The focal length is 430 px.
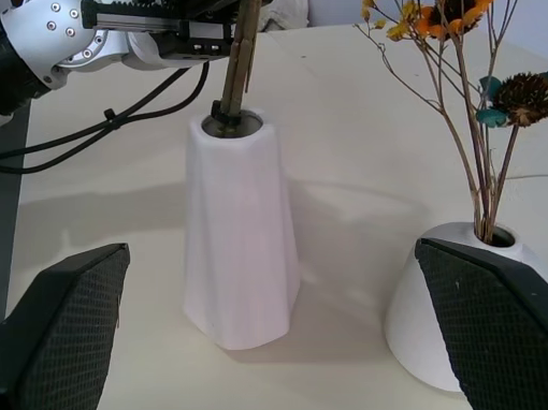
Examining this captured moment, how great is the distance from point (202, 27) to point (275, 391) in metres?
0.214

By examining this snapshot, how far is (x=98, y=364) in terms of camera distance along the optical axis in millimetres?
78

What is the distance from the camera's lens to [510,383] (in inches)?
2.79

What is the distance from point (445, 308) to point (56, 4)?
0.261 m

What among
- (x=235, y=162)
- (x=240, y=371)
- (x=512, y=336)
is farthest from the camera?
(x=240, y=371)

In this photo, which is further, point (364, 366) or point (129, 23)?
point (364, 366)

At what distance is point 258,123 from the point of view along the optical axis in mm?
194

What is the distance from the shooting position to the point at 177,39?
0.206 metres

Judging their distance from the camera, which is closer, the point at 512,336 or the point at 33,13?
the point at 512,336

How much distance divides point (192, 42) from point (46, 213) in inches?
10.30

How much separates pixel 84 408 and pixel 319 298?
0.254m

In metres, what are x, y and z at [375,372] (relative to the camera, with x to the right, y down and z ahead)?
(0.065, 0.108, 0.271)

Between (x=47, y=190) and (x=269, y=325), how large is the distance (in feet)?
0.929

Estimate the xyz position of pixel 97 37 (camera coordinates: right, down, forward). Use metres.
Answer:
(-0.108, -0.103, 0.251)

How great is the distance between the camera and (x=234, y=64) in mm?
170

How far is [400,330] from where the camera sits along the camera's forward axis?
26.0 centimetres

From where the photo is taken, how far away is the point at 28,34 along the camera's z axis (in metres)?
0.241

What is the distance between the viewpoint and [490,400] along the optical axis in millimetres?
76

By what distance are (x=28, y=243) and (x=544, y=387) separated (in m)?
0.383

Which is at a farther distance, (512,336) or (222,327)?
(222,327)

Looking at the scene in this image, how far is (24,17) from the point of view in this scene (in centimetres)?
24.0

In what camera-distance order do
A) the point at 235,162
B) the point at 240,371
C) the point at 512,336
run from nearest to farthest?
the point at 512,336 < the point at 235,162 < the point at 240,371

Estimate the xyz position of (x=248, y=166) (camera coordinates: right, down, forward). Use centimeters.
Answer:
(-1.2, -1.7, 19.0)
